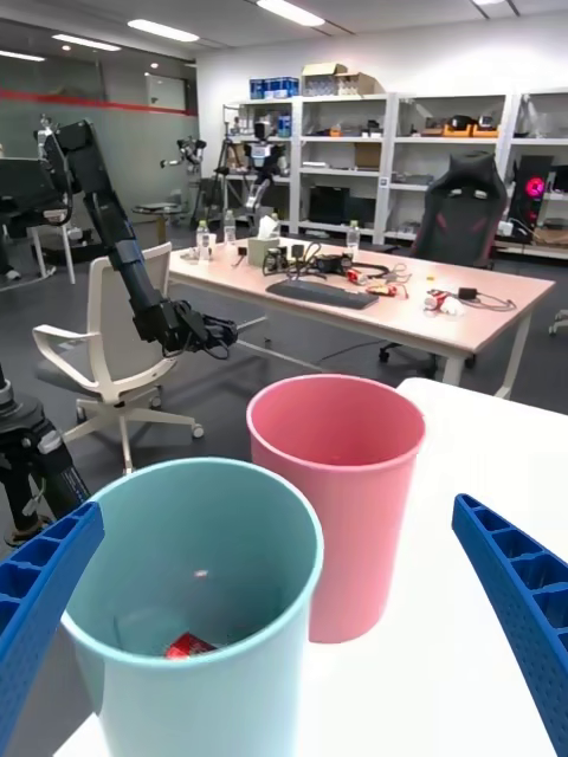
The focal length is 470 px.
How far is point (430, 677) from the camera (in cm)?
43.2
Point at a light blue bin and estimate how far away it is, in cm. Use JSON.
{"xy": [178, 715], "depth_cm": 23.5}
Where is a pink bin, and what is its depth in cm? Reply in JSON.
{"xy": [355, 556], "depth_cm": 40.3}
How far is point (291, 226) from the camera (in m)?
7.547
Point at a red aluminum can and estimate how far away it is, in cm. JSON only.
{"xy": [191, 645], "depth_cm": 39.8}
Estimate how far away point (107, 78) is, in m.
6.668
